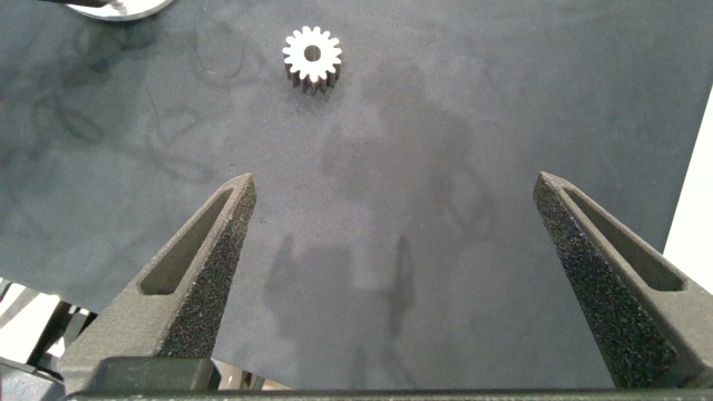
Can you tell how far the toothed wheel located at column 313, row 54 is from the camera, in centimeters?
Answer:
32.1cm.
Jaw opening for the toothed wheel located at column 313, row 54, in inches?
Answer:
1.9in.
